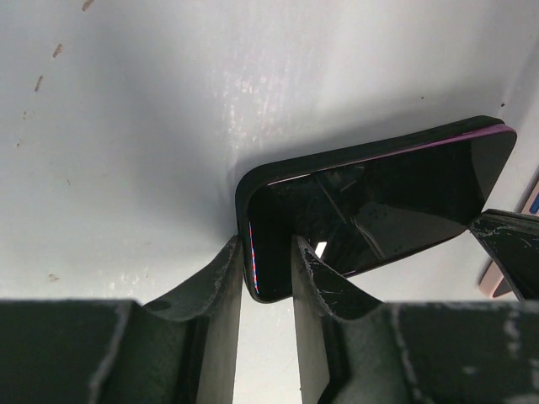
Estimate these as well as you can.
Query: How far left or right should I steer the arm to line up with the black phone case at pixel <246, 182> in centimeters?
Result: 0.9 left
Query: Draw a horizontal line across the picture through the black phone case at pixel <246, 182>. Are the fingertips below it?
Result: yes
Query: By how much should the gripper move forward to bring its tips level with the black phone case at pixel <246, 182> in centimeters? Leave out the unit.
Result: 1.2
